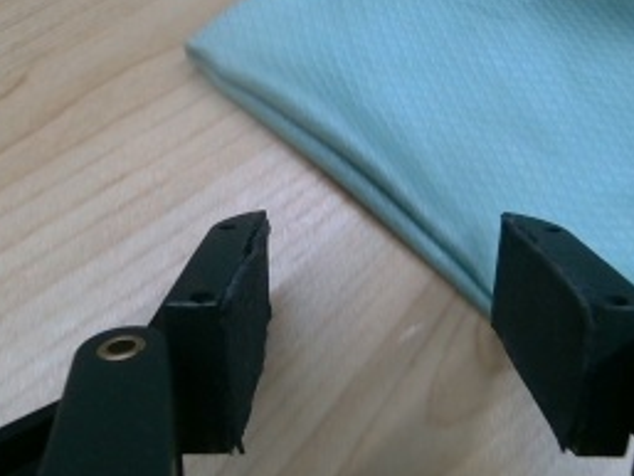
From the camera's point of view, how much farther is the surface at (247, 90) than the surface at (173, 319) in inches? 2.5 in.
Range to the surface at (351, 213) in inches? 4.8 in.
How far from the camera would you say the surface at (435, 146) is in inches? 5.0 in.
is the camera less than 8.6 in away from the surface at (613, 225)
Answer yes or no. Yes.
